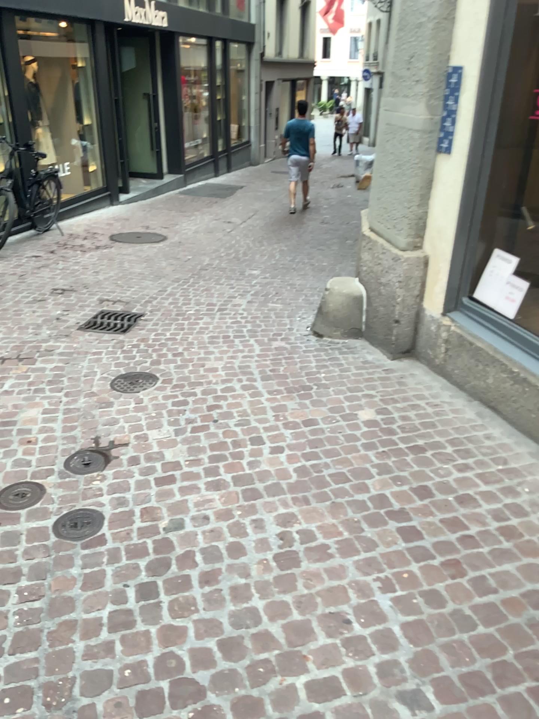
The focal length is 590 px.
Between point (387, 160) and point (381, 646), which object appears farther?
point (387, 160)

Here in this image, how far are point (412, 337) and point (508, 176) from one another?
1130 millimetres

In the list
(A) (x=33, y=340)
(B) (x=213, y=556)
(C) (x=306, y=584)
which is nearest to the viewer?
(C) (x=306, y=584)

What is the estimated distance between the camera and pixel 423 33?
10.7 feet

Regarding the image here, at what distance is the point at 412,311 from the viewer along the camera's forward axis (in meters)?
3.84

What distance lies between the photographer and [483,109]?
3.13m

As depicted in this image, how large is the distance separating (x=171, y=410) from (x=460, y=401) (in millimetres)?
1634

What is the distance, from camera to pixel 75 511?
251cm

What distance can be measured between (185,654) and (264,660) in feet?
0.81

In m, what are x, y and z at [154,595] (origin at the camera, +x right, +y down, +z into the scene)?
(-0.40, 0.85, 2.07)

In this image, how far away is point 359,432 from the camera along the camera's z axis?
3088 millimetres

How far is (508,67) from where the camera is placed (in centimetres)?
311

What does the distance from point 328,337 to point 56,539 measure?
250 cm

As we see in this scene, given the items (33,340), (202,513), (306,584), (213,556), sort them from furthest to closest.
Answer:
(33,340) → (202,513) → (213,556) → (306,584)

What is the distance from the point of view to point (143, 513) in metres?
2.49

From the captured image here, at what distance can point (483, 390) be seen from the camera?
326cm

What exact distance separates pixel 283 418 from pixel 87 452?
3.39 feet

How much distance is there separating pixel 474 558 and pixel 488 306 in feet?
5.30

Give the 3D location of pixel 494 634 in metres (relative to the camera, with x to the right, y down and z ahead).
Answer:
(0.72, 0.90, 1.89)

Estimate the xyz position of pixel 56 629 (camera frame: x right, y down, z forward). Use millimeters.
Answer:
(-695, 909, 1946)

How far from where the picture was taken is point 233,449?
9.69 ft

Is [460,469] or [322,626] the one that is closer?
[322,626]

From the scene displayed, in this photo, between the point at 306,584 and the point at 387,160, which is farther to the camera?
the point at 387,160
